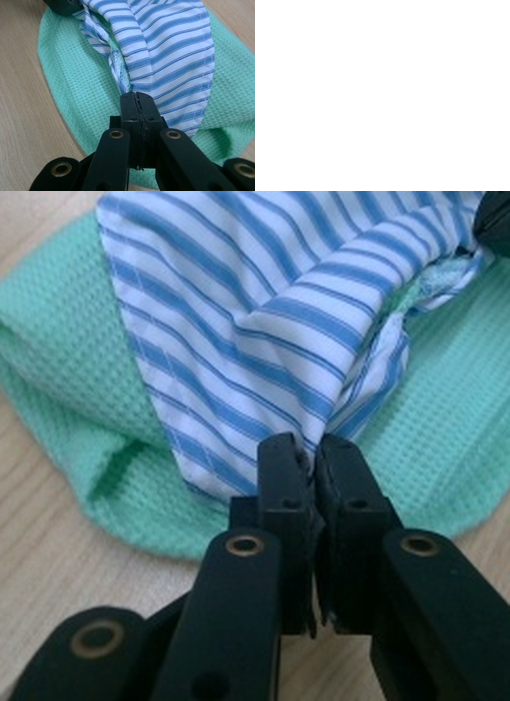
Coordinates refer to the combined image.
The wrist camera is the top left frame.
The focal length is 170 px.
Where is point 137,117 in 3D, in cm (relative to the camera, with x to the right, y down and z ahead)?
(0.4, 1.0, 7.9)

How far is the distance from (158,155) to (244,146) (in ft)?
0.292

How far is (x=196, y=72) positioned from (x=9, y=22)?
0.152m

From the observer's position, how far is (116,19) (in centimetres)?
11.6

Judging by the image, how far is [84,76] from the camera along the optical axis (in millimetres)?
130

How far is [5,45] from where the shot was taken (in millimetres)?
132

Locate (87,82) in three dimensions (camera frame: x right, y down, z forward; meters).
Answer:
(-0.030, -0.010, 0.129)

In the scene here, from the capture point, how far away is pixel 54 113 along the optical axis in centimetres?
12.0

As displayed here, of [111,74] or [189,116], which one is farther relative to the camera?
[111,74]

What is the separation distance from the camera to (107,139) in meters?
0.064

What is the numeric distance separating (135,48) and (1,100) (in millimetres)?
100

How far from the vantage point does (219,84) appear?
12.8 centimetres

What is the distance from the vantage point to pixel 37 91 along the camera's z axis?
0.404 feet

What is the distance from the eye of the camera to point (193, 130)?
101 millimetres

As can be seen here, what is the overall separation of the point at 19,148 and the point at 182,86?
0.361 feet

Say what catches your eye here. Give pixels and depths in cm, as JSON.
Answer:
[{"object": "green cloth", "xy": [80, 80], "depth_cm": 12.9}, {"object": "striped cloth", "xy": [167, 48], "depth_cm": 12.7}]
